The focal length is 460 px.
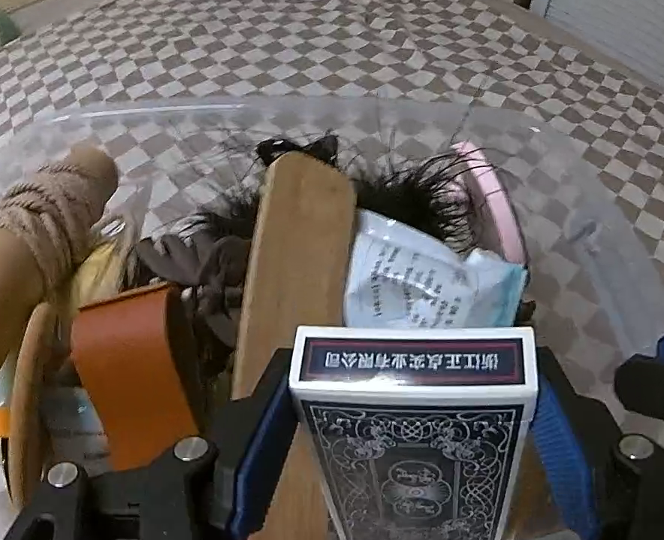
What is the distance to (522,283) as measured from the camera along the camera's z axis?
0.631 feet

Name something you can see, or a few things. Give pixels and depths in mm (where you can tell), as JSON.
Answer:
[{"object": "wooden board", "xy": [294, 266], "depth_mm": 186}, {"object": "rope-wound cardboard tube", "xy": [16, 266]}, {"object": "face-mask packet", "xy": [421, 281], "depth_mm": 185}, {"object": "orange strap", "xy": [133, 378], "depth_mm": 148}, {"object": "black-and-white card box", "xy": [415, 400], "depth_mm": 96}]

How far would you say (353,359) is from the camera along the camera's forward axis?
0.105m

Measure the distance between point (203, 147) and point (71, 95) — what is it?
515 millimetres

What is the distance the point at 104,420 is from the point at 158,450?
0.023 metres

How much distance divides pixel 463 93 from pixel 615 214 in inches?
19.51

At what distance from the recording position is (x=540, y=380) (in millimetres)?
95

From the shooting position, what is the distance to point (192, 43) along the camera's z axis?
715 millimetres

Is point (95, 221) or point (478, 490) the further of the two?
point (95, 221)

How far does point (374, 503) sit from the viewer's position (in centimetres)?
11.7

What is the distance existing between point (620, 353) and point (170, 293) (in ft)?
0.696

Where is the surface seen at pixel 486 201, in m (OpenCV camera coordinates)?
(0.078, -0.035, 0.223)

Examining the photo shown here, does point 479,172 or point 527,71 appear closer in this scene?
point 479,172

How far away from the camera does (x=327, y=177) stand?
0.654 feet

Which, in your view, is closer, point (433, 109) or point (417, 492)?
point (417, 492)

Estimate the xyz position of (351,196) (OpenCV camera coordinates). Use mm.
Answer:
(9, -33, 207)

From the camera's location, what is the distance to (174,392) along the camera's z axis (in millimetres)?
150

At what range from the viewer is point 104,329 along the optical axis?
0.499ft
